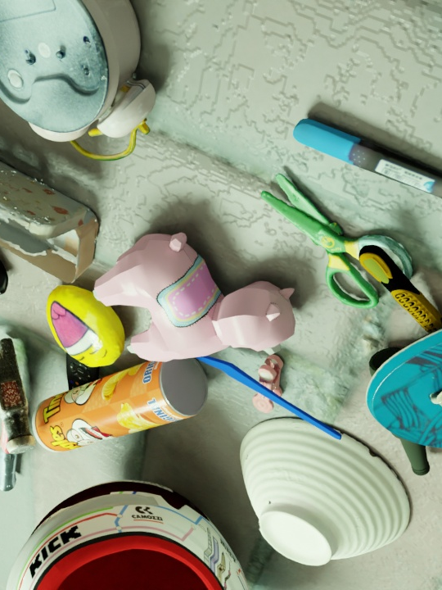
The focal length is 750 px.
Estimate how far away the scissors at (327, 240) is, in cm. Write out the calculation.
Opposite edges: (262, 191), (408, 277)
Physical span across the line of sight ≈ 12.2 cm
Span in the image = √((408 − 262)² + (277 − 191)²) = 169 px
Depth = focal length × physical span ÷ span in the image = 750 × 12.2 ÷ 169 = 54.1 cm
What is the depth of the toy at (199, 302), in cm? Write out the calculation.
Opposite edges: (96, 298), (293, 289)
Physical span across the line of sight ≈ 16.4 cm
Span in the image = √((293 − 96)² + (298 − 289)²) = 197 px
Depth = focal length × physical span ÷ span in the image = 750 × 16.4 ÷ 197 = 62.4 cm
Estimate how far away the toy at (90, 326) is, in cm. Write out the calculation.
Opposite edges: (87, 289), (87, 366)
Physical span across the line of sight ≈ 7.6 cm
Span in the image = 366 − 289 = 77 px
Depth = focal length × physical span ÷ span in the image = 750 × 7.6 ÷ 77 = 74.0 cm
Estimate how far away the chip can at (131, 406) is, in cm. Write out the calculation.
Opposite edges: (33, 426), (207, 379)
Physical span across the line of sight ≈ 18.4 cm
Span in the image = √((207 − 33)² + (426 − 379)²) = 180 px
Depth = focal length × physical span ÷ span in the image = 750 × 18.4 ÷ 180 = 76.7 cm
